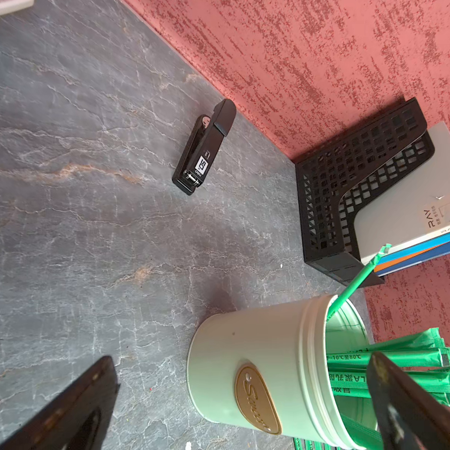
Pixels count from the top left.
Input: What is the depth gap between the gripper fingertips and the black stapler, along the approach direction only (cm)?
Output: 29.8 cm
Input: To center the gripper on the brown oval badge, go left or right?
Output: right
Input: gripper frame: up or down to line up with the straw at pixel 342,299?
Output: down
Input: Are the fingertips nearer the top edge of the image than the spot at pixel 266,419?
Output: yes
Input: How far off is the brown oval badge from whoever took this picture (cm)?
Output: 20.7 cm
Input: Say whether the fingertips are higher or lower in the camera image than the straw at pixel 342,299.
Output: lower
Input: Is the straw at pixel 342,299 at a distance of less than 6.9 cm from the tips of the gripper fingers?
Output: no
